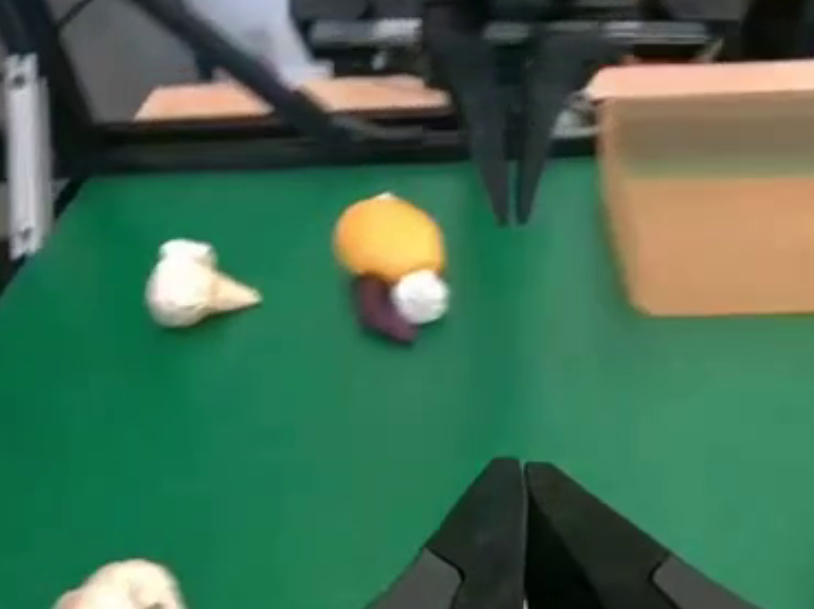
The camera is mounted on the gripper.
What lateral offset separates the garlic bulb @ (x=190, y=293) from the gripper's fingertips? 18.5 centimeters left, more or less.
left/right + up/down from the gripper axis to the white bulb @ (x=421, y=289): The alignment correction needed for the white bulb @ (x=421, y=289) in the tool frame is 3.7 centimeters left and 5.4 centimeters down.
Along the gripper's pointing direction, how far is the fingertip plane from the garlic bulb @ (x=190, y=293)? 34.2 centimeters.
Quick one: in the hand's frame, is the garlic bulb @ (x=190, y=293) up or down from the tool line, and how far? For the arm to point straight at the garlic bulb @ (x=190, y=293), its up/down shift in the gripper's own frame is 5.9 centimeters down.
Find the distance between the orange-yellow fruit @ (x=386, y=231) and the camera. The orange-yellow fruit @ (x=386, y=231) sits about 45.4 centimeters away.
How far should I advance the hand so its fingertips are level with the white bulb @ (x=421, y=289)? 33.4 centimeters forward.
